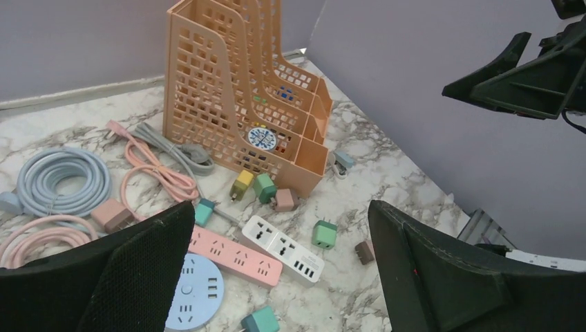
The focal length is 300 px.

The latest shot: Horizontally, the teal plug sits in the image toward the left.
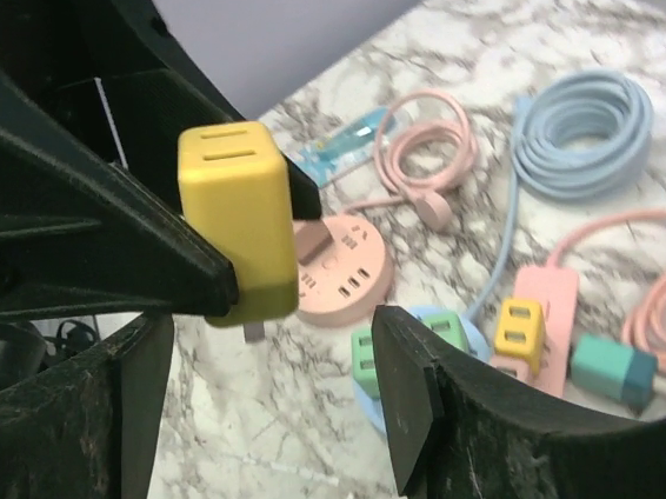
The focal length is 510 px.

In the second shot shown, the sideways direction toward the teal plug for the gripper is right.
